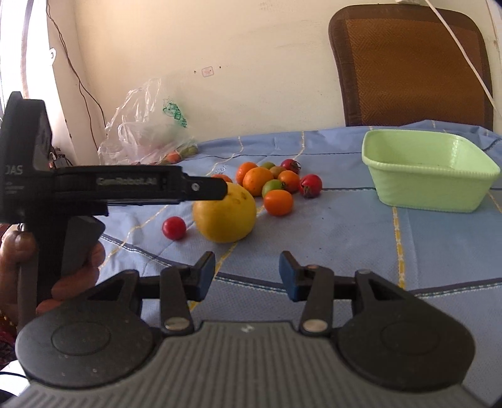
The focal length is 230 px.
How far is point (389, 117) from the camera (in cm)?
39.8
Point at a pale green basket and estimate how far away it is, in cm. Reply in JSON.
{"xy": [417, 169], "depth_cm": 17.1}
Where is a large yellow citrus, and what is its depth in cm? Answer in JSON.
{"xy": [227, 220], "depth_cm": 21.3}
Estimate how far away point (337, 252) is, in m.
0.190
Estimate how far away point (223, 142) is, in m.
0.596
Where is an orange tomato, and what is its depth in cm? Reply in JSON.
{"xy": [278, 201], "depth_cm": 25.0}
